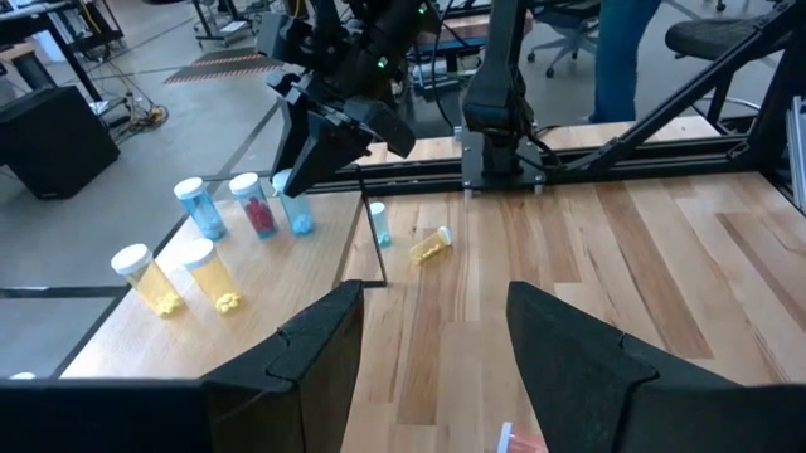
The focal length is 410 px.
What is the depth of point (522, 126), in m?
0.577
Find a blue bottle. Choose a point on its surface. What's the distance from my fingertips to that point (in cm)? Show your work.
Where the fingertips would meet: at (443, 301), depth: about 11.0 cm
Blue bottle: at (192, 194), depth: about 37.8 cm
Forward = object depth - fingertip depth = 37.8 - 11.0 = 26.8 cm
Right of the fingertips: about -20.9 cm
Down from the fingertips: about -5.2 cm
Total distance = sqrt(forward^2 + right^2 + down^2) = sqrt(26.8^2 + (-20.9)^2 + (-5.2)^2) = 34.4 cm
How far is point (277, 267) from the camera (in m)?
0.361
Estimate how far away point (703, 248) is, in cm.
48.7
